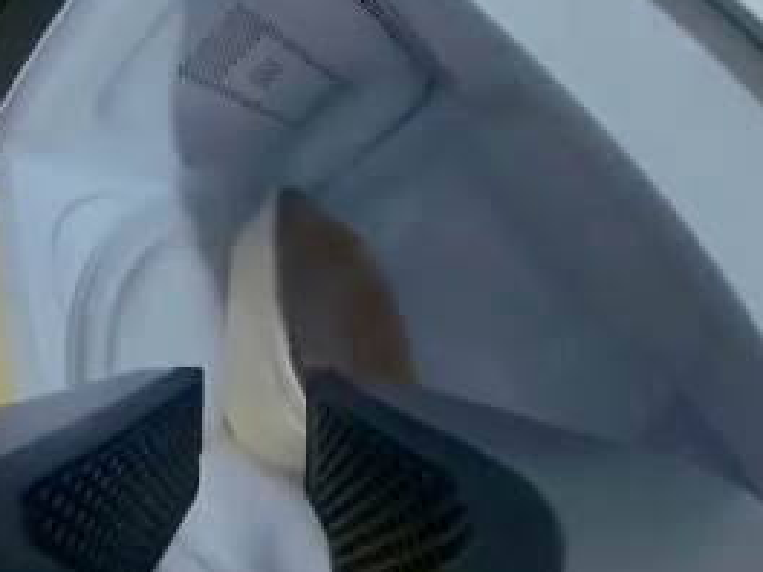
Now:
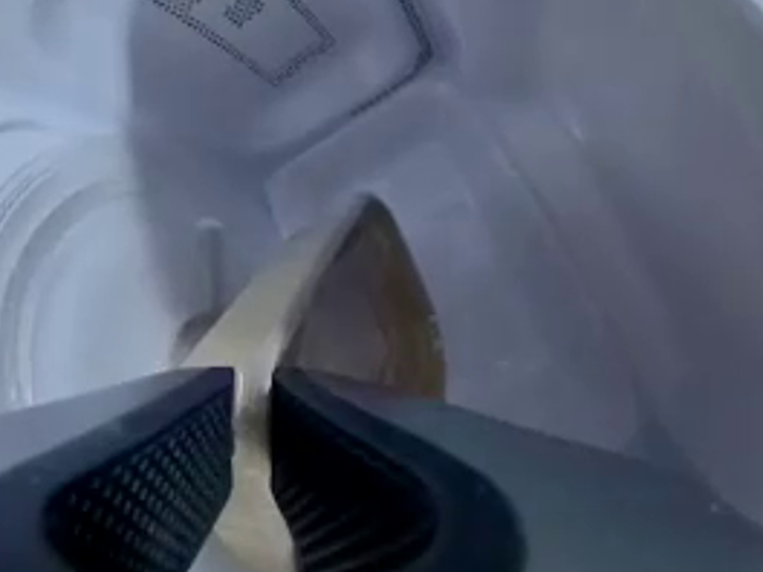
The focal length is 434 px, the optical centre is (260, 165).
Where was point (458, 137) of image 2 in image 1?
[470, 153]
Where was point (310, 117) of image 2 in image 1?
[335, 152]
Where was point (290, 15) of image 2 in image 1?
[306, 71]
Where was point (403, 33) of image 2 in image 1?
[407, 70]
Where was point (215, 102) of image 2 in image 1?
[250, 152]
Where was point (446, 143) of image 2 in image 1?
[461, 160]
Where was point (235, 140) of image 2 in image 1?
[271, 182]
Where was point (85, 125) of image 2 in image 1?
[145, 189]
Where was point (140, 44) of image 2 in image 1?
[182, 115]
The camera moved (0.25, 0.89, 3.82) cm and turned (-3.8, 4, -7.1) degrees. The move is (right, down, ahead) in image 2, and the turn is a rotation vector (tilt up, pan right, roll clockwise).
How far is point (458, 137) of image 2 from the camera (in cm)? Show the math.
In image 1: (470, 153)
Lens distortion: too large to triangulate
Estimated depth ≈ 30.1 cm
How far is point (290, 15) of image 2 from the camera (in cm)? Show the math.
In image 1: (306, 71)
Lens distortion: small
With the camera's turn undone = (306, 71) rotated by (3.8, -4, 7.1) degrees = (289, 46)
Disparity in y = 46 - 15 = 31 px
Pixels from centre = 46 - 165 = -119 px
Depth = (focal length · move down - pixels from centre · move ahead) / disparity = (434 · 0.89 - (-119) · 3.82) / 31 = (386.26 - (-454.58)) / 31 = 840.84 / 31 = 27.1 cm
